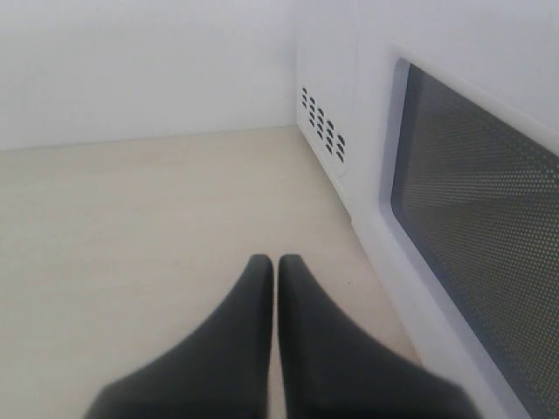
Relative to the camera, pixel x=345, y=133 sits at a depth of 423 mm.
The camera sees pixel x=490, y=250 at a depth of 223 mm.
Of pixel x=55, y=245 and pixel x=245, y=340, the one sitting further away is pixel x=55, y=245.
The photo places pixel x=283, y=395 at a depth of 297 mm.
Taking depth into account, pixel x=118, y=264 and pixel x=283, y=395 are 213 mm apart.
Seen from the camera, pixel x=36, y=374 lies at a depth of 320 mm.
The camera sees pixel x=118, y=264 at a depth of 420 mm.
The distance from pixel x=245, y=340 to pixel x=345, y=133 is 367 mm.
